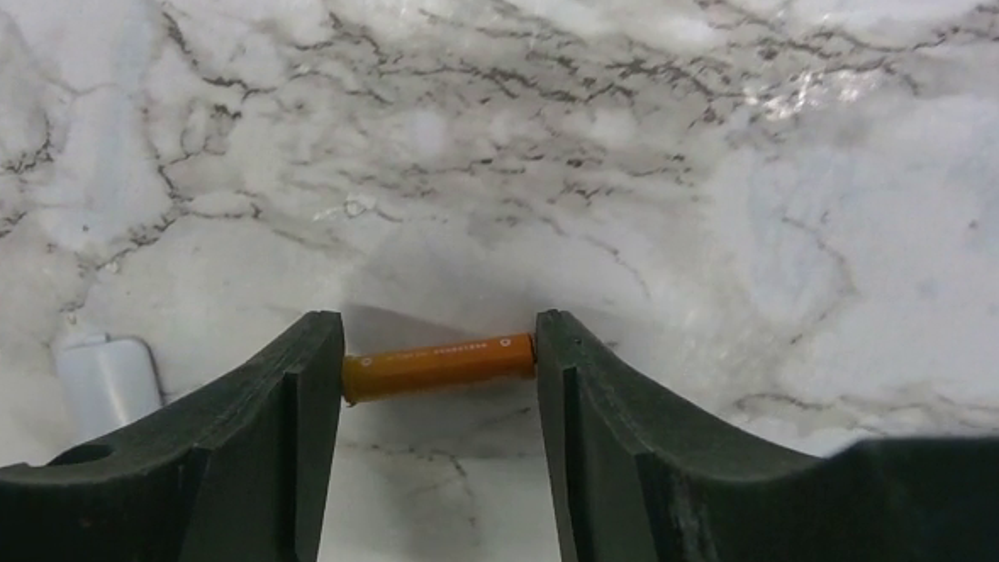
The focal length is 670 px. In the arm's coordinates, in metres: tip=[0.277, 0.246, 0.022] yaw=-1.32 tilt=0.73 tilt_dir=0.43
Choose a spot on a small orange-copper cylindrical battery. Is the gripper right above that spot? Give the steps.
Small orange-copper cylindrical battery: pixel (438, 365)
Where the gripper would land: (446, 319)
Offset right in the picture: about -0.001 m
Offset up in the picture: about -0.009 m
Picture right, in the arm's axes = (cos(yaw), sin(yaw)) = (cos(-1.32), sin(-1.32)) = (0.248, -0.969)
Picture up, in the arm's axes = (-sin(yaw), cos(yaw)) = (0.969, 0.248)
Move = offset right * picture right + offset up * picture up = -0.001 * (0.248, -0.969) + (-0.009) * (0.969, 0.248) = (-0.009, -0.001) m
Goal = tip + move = (0.277, 0.246) + (-0.009, -0.001) = (0.268, 0.245) m
Distance to move = sqrt((-0.009)^2 + (-0.001)^2) = 0.009 m
Lined up (within 0.02 m)? 0.009 < 0.02, so yes
